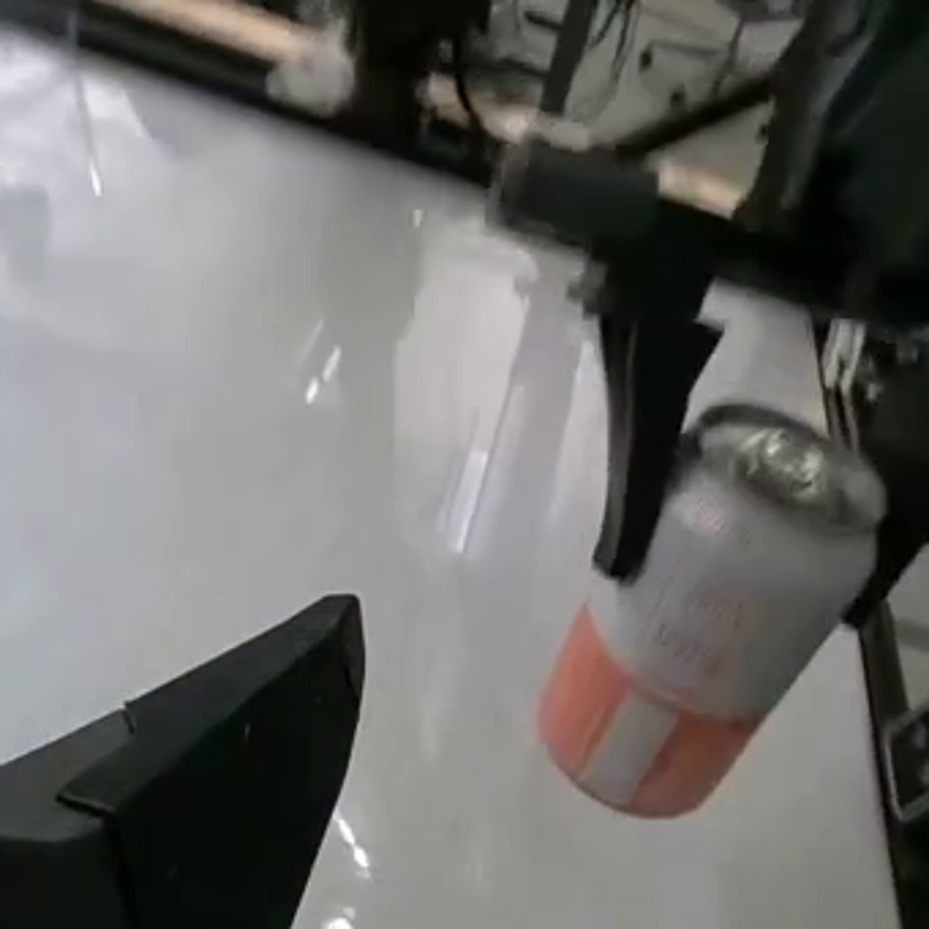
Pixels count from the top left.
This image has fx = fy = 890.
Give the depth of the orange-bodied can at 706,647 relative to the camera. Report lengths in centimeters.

Approx. 22.9 cm

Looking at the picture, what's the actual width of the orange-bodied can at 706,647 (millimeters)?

Approx. 53 mm

